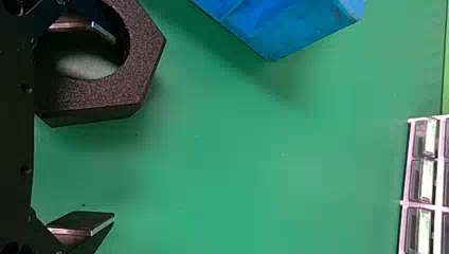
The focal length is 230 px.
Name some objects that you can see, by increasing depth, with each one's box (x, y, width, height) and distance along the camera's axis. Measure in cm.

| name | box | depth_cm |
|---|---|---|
| black hexagonal nut | [35, 0, 131, 127] | 11.8 |
| blue plastic box | [192, 0, 174, 60] | 20.8 |
| white compartment organizer | [398, 115, 51, 139] | 36.1 |

